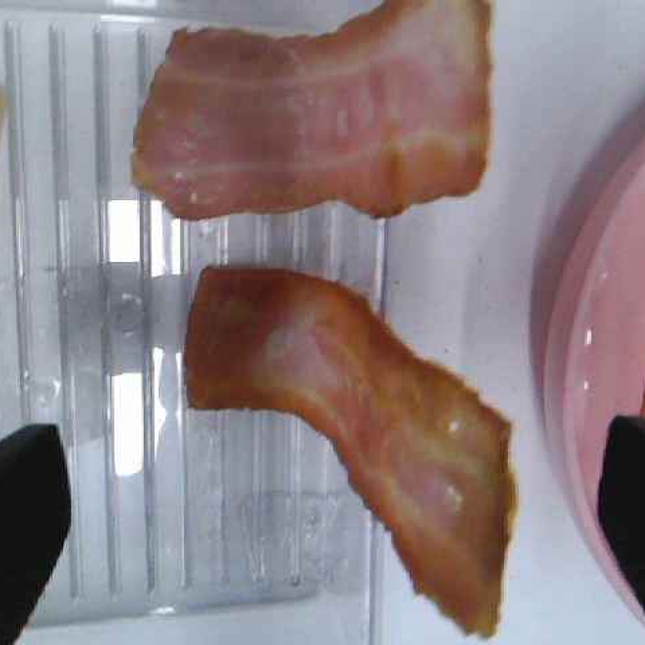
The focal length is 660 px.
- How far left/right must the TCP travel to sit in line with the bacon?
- right 5 mm
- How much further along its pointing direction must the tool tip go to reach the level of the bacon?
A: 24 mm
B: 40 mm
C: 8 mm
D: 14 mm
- B
